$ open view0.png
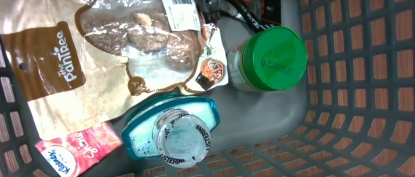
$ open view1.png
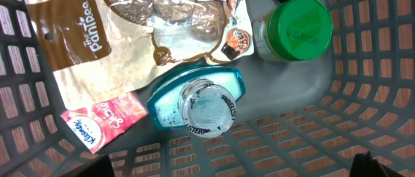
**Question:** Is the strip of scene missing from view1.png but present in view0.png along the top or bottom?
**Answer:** top

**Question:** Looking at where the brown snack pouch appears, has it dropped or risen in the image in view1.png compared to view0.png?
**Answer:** risen

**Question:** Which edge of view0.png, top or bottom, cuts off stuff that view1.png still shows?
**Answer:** bottom

